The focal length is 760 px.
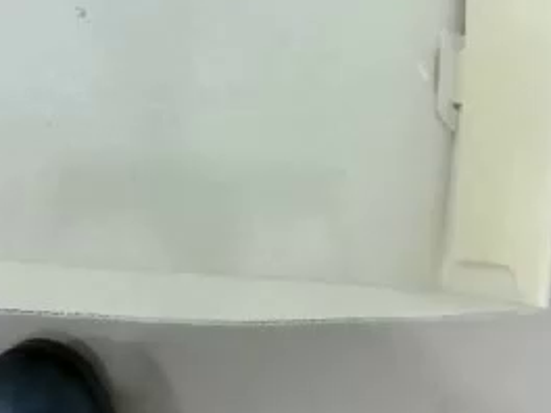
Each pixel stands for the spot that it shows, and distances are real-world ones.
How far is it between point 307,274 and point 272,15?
79 mm

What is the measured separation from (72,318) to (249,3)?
0.135 metres

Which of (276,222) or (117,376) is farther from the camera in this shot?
(117,376)

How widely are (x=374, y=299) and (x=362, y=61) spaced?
0.079m

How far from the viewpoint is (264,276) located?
8.67 inches

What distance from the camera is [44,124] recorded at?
178mm

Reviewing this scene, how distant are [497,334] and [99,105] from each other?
0.585 ft

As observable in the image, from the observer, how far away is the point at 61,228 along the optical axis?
18.2cm

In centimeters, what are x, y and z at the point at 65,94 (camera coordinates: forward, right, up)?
(18.2, -5.1, 2.8)

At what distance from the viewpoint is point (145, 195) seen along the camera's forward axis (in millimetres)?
196

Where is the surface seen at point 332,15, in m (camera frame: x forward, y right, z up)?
(0.239, 0.019, 0.061)

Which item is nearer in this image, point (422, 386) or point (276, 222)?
point (276, 222)

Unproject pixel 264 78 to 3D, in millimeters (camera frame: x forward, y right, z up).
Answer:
(221, -3, 38)

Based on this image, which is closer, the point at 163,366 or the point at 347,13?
the point at 347,13

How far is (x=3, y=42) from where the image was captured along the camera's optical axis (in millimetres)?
171

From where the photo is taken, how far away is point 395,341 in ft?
0.921

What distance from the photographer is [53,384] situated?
0.804 ft

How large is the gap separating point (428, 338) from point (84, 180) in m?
0.154

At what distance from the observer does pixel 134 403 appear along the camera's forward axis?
27.5 cm

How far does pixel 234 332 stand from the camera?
0.278 m

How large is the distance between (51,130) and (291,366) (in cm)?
14.0
